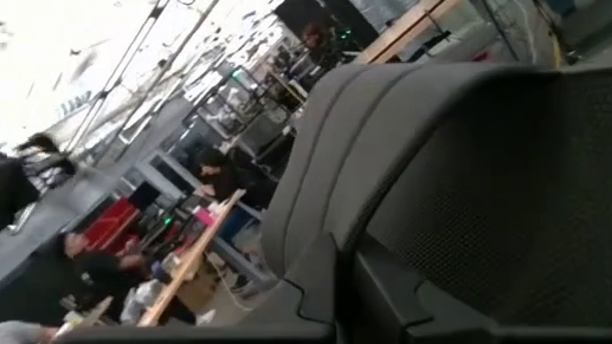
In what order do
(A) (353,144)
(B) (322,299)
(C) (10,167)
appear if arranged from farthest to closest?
(C) (10,167) > (A) (353,144) > (B) (322,299)

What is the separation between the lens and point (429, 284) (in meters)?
0.071

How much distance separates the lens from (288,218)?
0.136 m

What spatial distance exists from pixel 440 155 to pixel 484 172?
17mm

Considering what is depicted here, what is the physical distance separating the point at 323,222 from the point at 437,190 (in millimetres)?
53

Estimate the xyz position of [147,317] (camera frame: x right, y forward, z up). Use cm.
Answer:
(-96.7, 227.2, -88.7)

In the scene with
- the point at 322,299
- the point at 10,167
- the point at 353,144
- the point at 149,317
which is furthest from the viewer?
the point at 149,317

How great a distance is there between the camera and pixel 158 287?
2495 mm

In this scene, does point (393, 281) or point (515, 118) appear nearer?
point (393, 281)

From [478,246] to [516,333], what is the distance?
11.5cm

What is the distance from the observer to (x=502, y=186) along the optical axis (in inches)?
5.47

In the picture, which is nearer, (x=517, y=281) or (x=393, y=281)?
(x=393, y=281)

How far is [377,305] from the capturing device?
0.070 m

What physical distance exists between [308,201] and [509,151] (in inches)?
2.95

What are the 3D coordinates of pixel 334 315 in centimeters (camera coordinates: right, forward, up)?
(0.5, 6.1, -2.3)

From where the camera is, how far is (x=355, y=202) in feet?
0.329

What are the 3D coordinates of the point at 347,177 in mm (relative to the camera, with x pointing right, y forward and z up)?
(12, 110, -2)

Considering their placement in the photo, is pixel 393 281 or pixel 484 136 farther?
pixel 484 136

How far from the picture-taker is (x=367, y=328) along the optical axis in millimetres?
77

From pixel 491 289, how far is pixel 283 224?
3.10 inches

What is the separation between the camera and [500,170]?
13.8 cm

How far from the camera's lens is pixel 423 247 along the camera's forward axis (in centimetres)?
14.3

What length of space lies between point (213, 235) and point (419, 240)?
2.752m
